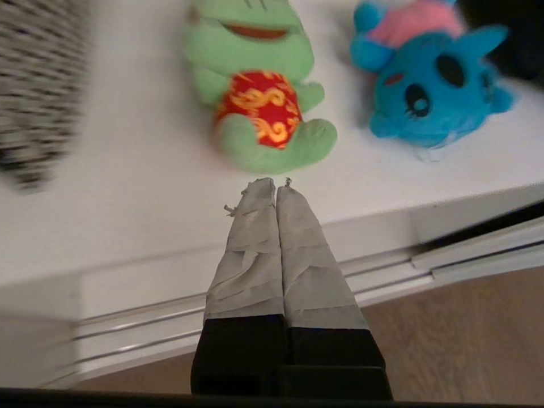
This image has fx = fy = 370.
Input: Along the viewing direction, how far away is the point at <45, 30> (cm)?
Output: 21.6 cm or so.
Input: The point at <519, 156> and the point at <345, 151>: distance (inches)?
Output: That's roughly 8.3 in.
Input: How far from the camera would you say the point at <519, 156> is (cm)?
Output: Its depth is about 43.4 cm.
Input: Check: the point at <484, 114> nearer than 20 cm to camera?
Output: no
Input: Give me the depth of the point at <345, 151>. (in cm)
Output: Approximately 37.0 cm.
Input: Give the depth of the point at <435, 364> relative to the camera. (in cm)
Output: 87.1 cm or so.
